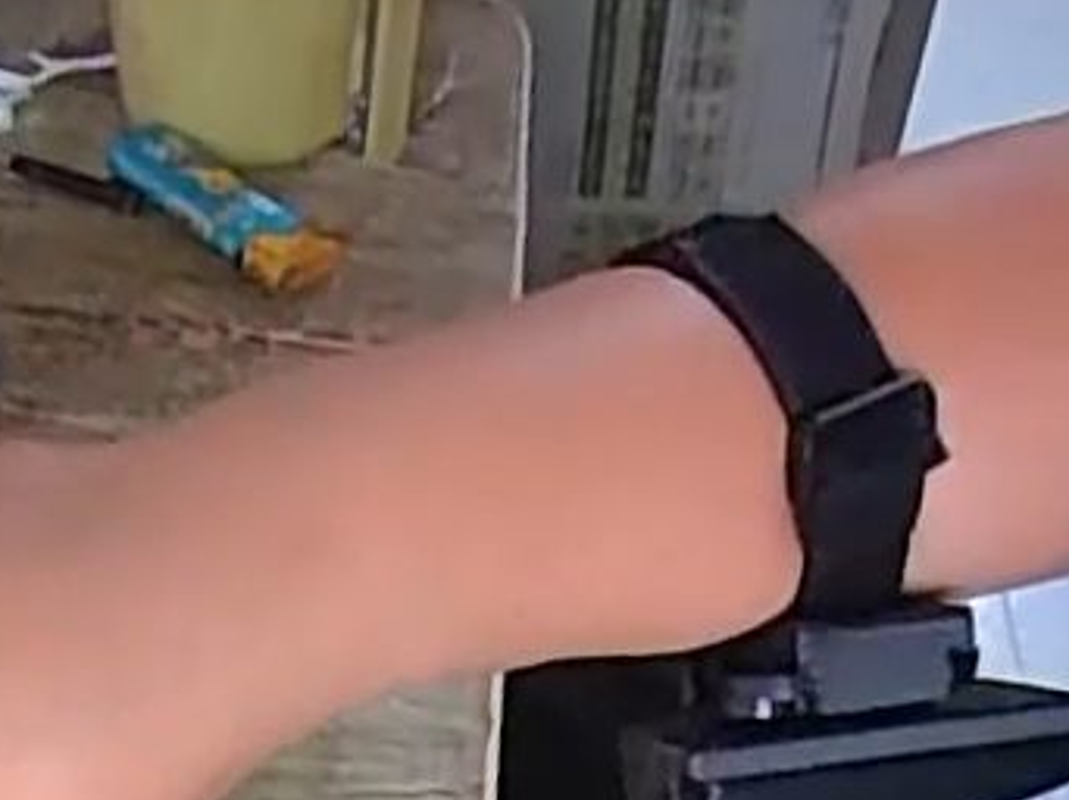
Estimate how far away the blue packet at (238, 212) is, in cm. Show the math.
Edge pixels: (117, 137), (325, 282)
Actual size ≈ 7.3 cm
Apparent size = √((325 - 117)² + (282 - 137)²) = 254 px
Focal length ≈ 1860 px
Distance = focal length · actual size / apparent size = 1860 · 7.3 / 254 = 53.5 cm
